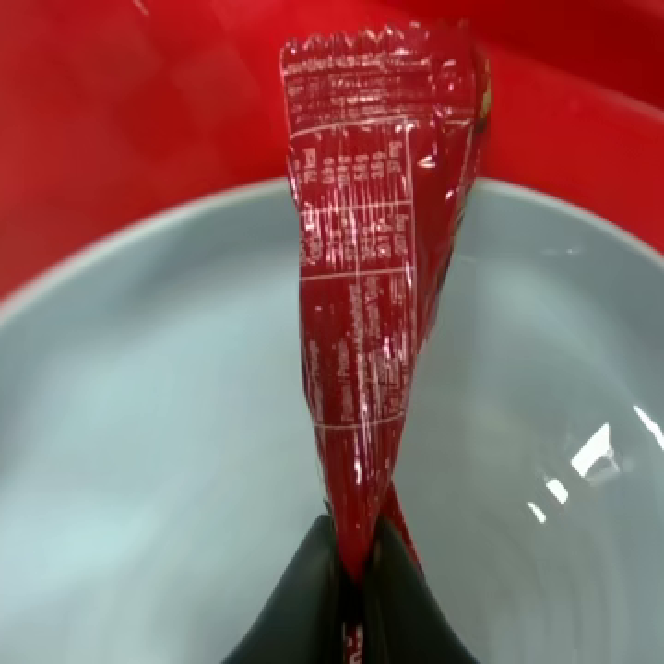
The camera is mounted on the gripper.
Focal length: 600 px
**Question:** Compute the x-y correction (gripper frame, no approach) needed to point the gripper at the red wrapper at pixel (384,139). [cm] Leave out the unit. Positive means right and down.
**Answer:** (0.5, -5.8)

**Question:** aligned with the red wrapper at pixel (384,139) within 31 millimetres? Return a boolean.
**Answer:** false

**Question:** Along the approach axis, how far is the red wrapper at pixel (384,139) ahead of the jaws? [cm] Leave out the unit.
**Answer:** 3.3

